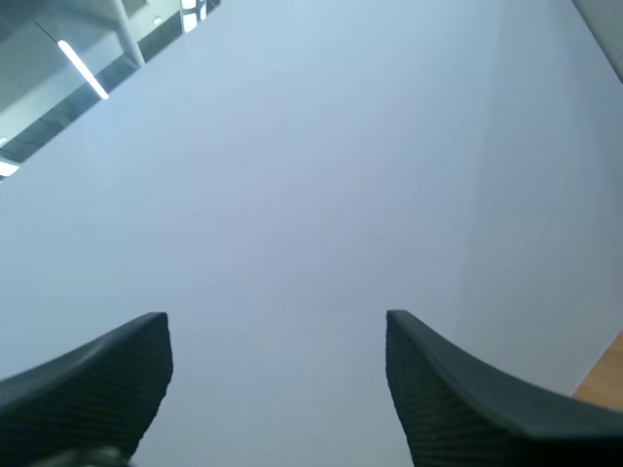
**Question:** Tell me how far it is between the point at x=10, y=134 and the point at x=35, y=61. Report lengths in centimetres. Return JSON.
**Answer:** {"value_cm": 96.2}

**Question:** At what distance from the camera does the point at x=406, y=48 appear? Report lengths in centimetres. Return JSON.
**Answer:** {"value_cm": 50.0}

**Question:** Depth reading at the point at x=132, y=302? Report lengths in centimetres. Return JSON.
**Answer:** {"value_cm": 41.4}

**Question:** Checking: how far is the point at x=35, y=61 from my camera right now? Report lengths in centimetres. Return JSON.
**Answer:** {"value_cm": 261.4}

**Question:** Camera distance of the point at x=552, y=109? Report lengths in centimetres. Return JSON.
**Answer:** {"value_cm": 58.5}

